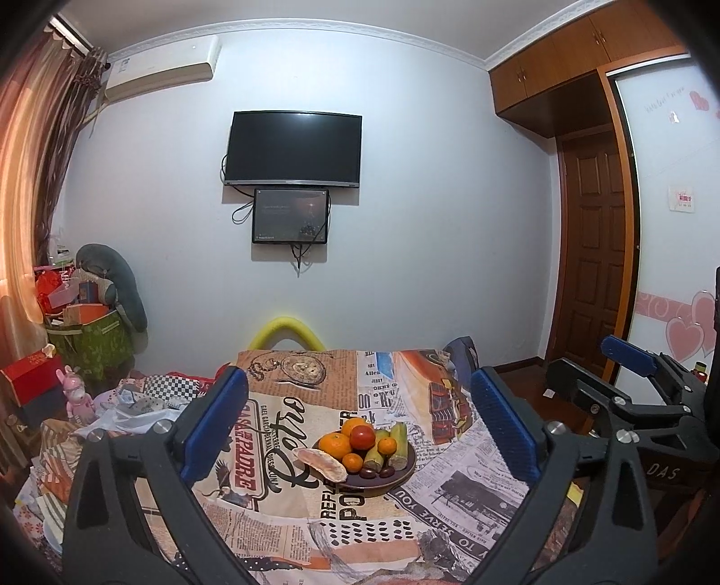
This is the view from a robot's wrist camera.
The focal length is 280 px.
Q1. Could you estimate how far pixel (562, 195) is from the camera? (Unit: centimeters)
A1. 172.6 centimeters.

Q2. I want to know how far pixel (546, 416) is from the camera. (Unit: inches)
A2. 52.9 inches.

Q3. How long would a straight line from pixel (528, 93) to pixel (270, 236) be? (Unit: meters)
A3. 1.846 meters.

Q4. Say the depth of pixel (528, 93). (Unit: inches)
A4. 47.5 inches.

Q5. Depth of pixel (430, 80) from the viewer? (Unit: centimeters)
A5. 144.5 centimeters.

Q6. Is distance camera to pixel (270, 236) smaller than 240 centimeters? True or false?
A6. True.

